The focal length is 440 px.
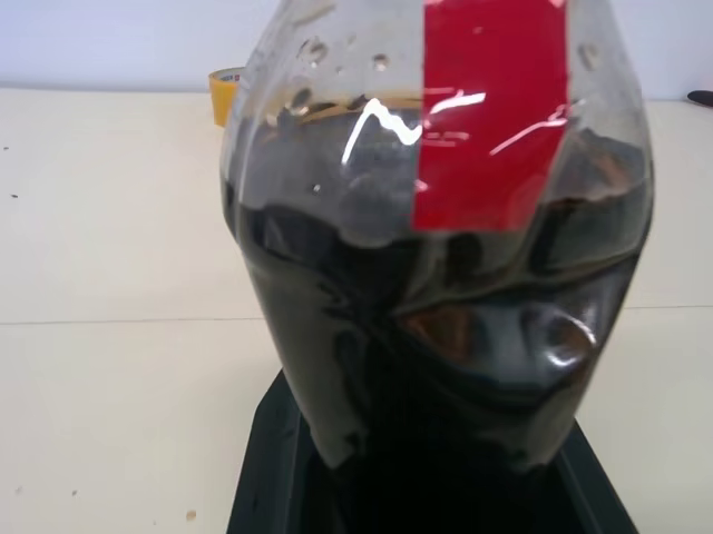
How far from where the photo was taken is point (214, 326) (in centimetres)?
17.8

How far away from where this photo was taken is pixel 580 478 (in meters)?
0.062

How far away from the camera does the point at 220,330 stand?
17.6cm

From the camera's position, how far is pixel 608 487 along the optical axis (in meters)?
0.066

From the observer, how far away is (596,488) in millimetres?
63
